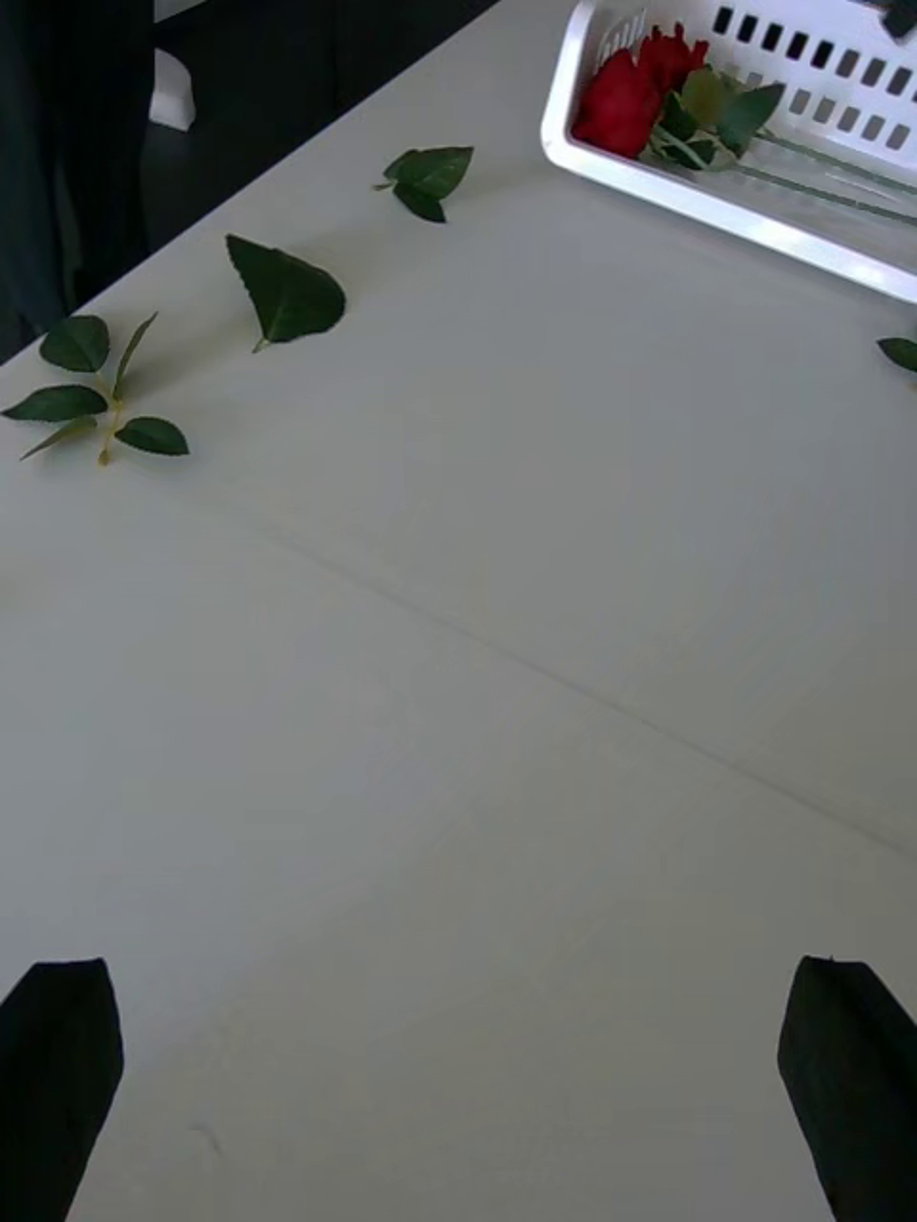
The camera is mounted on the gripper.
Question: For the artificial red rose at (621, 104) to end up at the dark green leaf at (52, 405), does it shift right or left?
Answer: left

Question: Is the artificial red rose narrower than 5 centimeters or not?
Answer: no

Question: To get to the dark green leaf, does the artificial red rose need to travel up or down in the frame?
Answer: down

